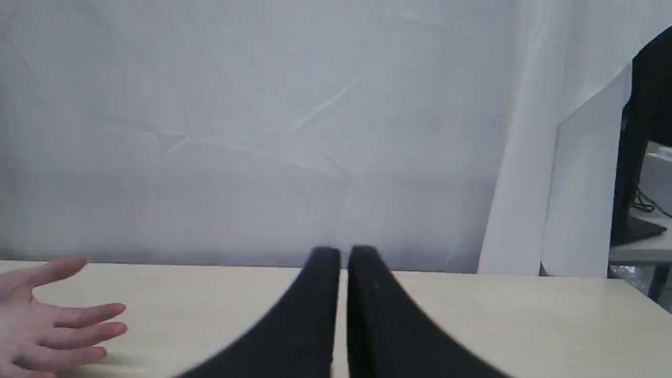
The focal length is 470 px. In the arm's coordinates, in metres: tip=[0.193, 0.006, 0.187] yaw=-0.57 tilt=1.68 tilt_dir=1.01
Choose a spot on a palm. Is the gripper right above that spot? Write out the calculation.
Palm: pixel (50, 334)
Going straight down, the gripper lands: below the image
Gap right in the image ≈ -0.246 m
Gap up in the image ≈ 0.257 m
Image right, in the arm's axes = (cos(yaw), sin(yaw)) = (cos(-0.57), sin(-0.57)) = (0.842, -0.540)
Image up, in the arm's axes = (-sin(yaw), cos(yaw)) = (0.540, 0.842)
Move = gap right · image right + gap up · image up = -0.246 · (0.842, -0.540) + 0.257 · (0.540, 0.842) = (-0.068, 0.349) m
Target = tip + move = (0.193, 0.006) + (-0.068, 0.349) = (0.125, 0.355) m
Distance to move = √((-0.068)² + 0.349²) = 0.356 m
Lined up (within 0.02 m)? 0.356 ≥ 0.02, so no
